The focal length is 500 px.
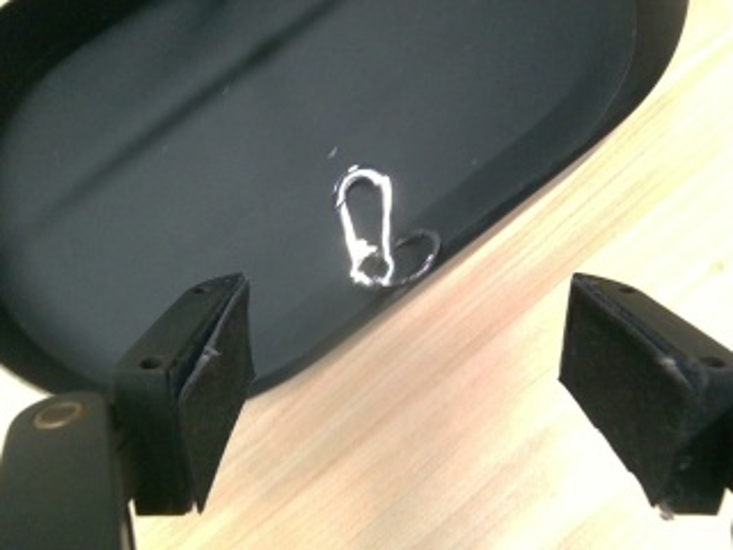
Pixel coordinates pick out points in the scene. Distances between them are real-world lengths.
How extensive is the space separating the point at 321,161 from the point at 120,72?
0.277ft

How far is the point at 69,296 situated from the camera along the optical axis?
18.4 centimetres

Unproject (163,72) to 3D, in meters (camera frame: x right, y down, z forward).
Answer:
(-0.079, -0.079, 0.191)

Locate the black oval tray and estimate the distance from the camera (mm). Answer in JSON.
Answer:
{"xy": [161, 173], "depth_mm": 190}

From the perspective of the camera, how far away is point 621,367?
8.2 cm

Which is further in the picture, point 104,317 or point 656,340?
point 104,317

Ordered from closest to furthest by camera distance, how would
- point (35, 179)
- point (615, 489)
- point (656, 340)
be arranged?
point (656, 340), point (35, 179), point (615, 489)

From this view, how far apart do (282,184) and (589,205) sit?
12.9cm

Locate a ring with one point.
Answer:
[367, 230]

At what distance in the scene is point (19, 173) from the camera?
7.21 inches

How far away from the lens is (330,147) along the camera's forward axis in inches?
7.82

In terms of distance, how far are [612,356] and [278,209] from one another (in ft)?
0.458

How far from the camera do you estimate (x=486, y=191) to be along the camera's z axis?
0.674ft

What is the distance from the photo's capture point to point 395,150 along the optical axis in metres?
0.202

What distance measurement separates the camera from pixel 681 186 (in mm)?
218

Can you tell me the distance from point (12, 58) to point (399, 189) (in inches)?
5.83

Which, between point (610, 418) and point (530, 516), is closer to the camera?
point (610, 418)

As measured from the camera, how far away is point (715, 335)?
8.51 inches

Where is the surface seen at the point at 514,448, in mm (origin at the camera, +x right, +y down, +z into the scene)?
(60, 70, 202)
